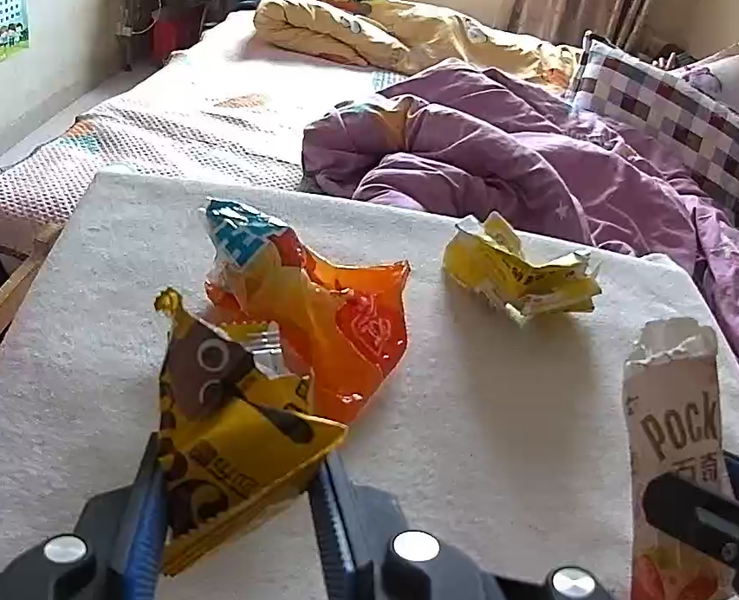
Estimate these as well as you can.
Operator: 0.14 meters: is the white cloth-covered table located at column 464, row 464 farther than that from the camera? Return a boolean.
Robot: true
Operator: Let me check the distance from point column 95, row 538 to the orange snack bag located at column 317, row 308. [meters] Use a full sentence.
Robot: The 3D distance between point column 95, row 538 and the orange snack bag located at column 317, row 308 comes to 0.181 meters.
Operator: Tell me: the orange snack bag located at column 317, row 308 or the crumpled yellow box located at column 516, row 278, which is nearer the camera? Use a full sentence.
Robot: Between the orange snack bag located at column 317, row 308 and the crumpled yellow box located at column 516, row 278, the one closer to the camera is the orange snack bag.
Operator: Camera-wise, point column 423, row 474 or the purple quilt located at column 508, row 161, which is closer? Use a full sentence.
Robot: From the camera's viewpoint, the closer of point column 423, row 474 and the purple quilt located at column 508, row 161 is point column 423, row 474.
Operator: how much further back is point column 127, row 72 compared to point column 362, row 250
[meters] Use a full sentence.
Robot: How much farther point column 127, row 72 is than point column 362, row 250 from the camera: 2.092 meters.
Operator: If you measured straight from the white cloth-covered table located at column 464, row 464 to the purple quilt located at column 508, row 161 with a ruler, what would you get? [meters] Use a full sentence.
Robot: The direct distance between the white cloth-covered table located at column 464, row 464 and the purple quilt located at column 508, row 161 works out to 0.676 meters.
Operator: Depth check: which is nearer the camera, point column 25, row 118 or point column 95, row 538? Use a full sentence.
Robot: Checking point column 25, row 118 against point column 95, row 538, the one with less depth is point column 95, row 538.
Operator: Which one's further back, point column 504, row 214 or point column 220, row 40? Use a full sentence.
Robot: Given point column 504, row 214 and point column 220, row 40, the farther one from the lens is point column 220, row 40.
